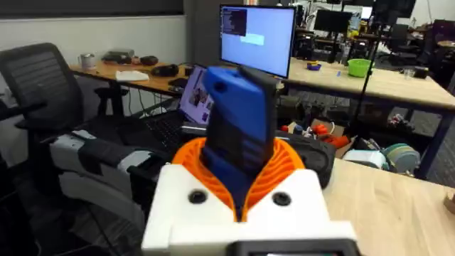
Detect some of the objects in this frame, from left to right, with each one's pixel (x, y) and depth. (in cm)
1. black mesh office chair: [38, 73]; 149.4 cm
2. metal mug: [87, 61]; 178.2 cm
3. laptop: [162, 132]; 89.1 cm
4. computer monitor: [195, 103]; 92.9 cm
5. computer monitor: [258, 37]; 148.3 cm
6. black case: [317, 156]; 72.2 cm
7. computer monitor: [328, 20]; 478.4 cm
8. cardboard box: [338, 130]; 115.5 cm
9. green plastic basket: [357, 67]; 227.2 cm
10. computer monitor: [366, 13]; 511.0 cm
11. black mesh office chair: [397, 44]; 522.2 cm

